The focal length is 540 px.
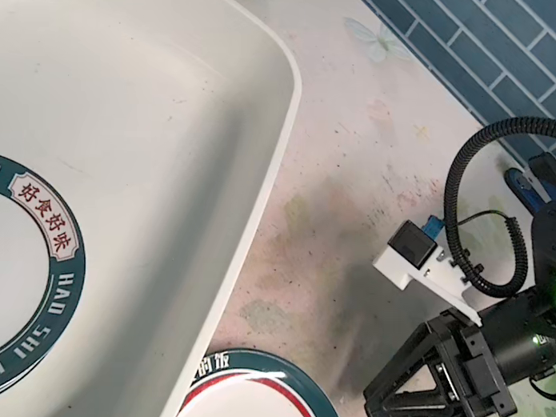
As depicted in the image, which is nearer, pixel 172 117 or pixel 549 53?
pixel 172 117

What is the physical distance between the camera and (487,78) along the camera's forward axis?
0.826m

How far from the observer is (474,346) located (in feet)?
1.281

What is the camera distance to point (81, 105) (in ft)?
1.674

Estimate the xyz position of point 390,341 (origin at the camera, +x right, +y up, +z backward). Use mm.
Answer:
(110, -123, -532)

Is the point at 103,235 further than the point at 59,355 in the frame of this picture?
Yes

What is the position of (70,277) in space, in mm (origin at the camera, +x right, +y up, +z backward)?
(-154, -47, -402)

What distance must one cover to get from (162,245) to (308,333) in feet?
0.501

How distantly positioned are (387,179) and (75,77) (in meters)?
0.362

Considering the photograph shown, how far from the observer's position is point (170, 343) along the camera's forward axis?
410 mm

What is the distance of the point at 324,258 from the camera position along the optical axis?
0.549 m

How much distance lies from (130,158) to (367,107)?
327mm

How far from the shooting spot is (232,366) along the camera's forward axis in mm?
447

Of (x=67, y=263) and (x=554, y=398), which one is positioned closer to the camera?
(x=67, y=263)

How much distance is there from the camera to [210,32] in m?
0.555

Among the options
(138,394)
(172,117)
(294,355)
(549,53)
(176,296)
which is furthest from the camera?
(549,53)

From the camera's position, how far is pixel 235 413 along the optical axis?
0.438 m

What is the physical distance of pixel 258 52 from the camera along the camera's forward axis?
0.548 m

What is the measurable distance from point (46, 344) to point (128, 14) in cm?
33.3

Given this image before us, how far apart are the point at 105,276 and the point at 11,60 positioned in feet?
0.710

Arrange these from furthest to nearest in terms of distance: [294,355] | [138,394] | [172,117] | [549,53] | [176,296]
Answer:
[549,53] > [172,117] > [294,355] > [176,296] > [138,394]

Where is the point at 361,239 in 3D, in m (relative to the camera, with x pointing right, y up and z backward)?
(0.089, -0.032, -0.581)

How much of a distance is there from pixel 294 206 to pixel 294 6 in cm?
31.4
